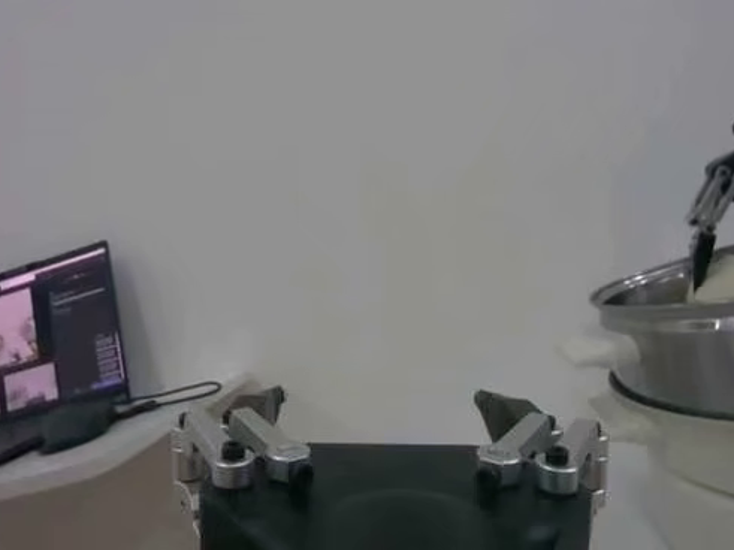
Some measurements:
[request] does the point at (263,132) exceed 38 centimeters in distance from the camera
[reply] yes
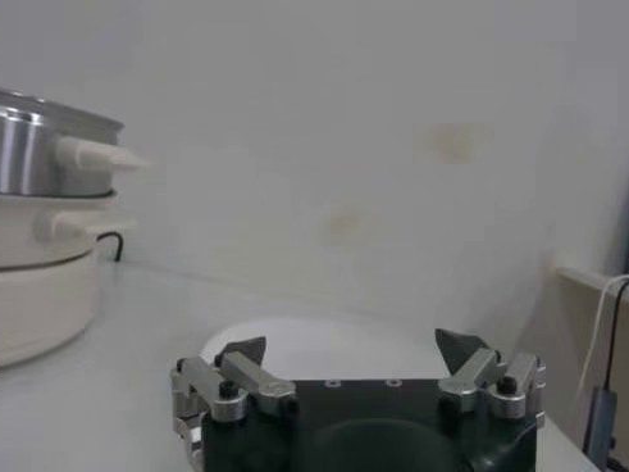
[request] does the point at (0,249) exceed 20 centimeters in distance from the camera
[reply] yes
